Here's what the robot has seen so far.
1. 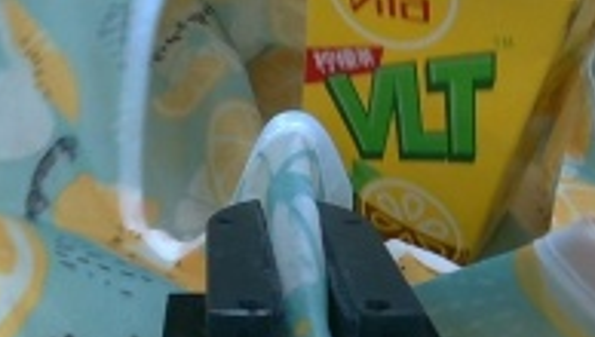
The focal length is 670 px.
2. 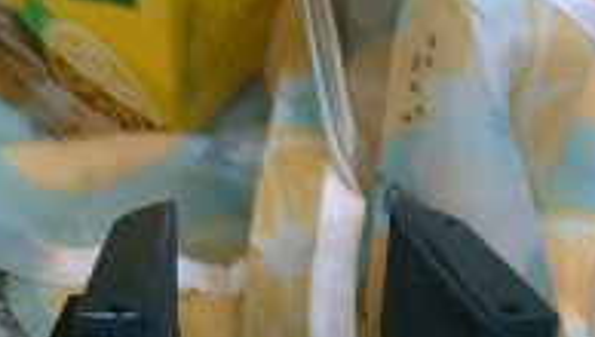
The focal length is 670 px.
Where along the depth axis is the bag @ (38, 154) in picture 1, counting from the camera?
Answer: About 204 mm.
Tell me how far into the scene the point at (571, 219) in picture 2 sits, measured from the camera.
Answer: About 124 mm.
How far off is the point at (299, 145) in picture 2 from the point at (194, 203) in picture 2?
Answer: About 31 mm.
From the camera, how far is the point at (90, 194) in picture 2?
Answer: About 121 mm.
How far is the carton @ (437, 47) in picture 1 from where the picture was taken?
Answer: About 167 mm.
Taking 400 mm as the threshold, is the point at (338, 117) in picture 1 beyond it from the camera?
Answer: No.
